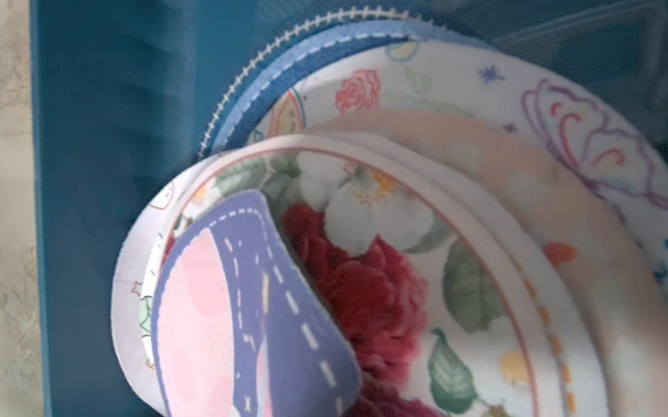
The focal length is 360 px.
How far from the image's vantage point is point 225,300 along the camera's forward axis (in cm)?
13.8

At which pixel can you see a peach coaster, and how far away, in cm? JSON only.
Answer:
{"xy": [614, 273], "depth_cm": 11.1}

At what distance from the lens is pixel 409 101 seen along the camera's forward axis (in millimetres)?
145

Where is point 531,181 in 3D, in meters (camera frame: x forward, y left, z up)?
(0.122, -0.061, 0.007)

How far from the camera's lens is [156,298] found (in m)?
0.15

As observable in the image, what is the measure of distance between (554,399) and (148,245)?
18.2 cm

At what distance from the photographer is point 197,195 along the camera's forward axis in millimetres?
152

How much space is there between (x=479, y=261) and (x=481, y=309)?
0.042 feet

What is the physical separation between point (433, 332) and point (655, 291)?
59mm

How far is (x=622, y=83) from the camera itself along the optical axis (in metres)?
0.13

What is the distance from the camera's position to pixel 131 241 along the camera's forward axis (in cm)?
18.2

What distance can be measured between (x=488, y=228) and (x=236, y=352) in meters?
0.10

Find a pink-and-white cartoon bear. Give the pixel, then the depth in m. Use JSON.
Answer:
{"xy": [230, 328], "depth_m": 0.138}

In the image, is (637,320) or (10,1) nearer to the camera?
(637,320)

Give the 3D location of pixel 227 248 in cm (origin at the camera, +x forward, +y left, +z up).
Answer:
(13.4, 4.2, -1.5)

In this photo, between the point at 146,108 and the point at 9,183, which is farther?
the point at 9,183

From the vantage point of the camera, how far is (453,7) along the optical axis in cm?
15.1

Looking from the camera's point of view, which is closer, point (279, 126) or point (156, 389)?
point (279, 126)

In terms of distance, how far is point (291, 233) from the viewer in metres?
0.12
